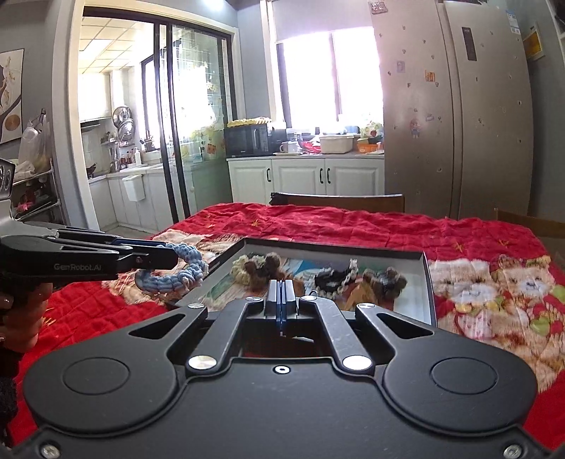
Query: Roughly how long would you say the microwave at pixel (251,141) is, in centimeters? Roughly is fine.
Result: Best guess, 54 centimeters.
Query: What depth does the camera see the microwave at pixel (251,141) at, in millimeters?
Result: It's 2119 millimeters away.
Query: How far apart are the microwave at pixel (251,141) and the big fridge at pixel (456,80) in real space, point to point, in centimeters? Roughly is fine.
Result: roughly 161 centimeters
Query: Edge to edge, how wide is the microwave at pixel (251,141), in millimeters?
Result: Roughly 265 millimeters.
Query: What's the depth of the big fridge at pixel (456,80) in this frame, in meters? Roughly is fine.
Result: Roughly 0.99 meters from the viewpoint.
